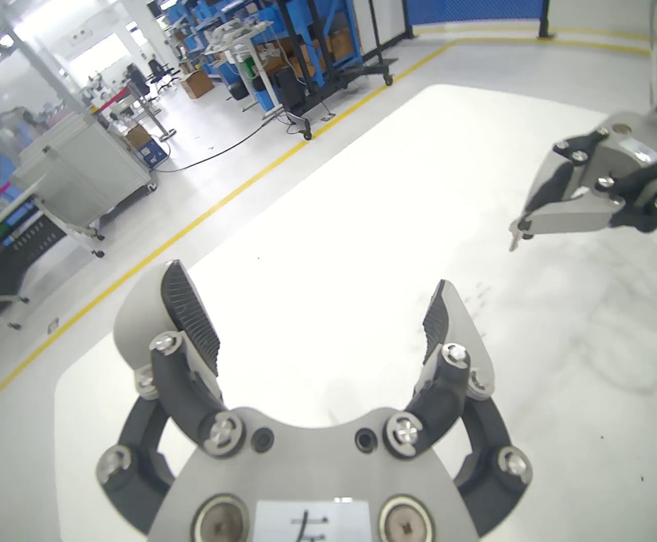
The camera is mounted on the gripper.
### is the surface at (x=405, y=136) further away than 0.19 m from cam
Yep

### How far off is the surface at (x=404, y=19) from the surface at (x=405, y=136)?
Roughly 3.61 m

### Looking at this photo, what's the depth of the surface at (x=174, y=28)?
Roughly 5.23 m

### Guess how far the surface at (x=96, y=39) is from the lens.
Roughly 4.55 m

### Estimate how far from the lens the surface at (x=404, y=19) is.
Roughly 2.68 m

